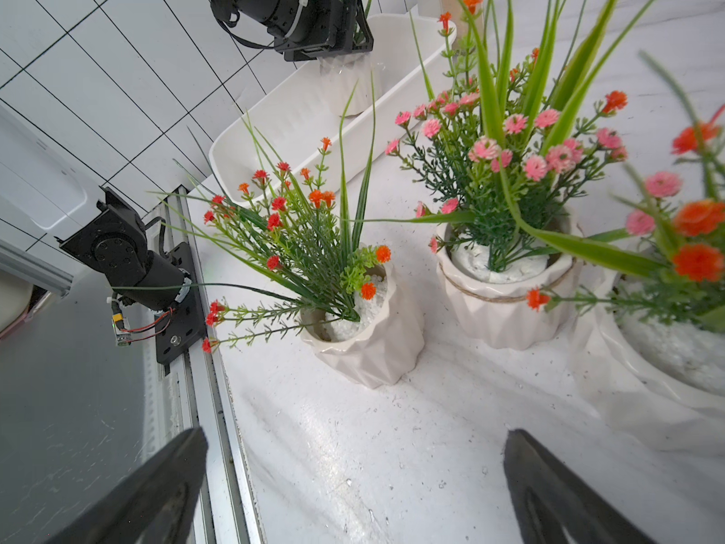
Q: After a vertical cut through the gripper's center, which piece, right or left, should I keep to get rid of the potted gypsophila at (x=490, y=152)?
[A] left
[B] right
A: [A] left
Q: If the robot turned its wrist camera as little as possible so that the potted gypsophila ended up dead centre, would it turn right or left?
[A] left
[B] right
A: [B] right
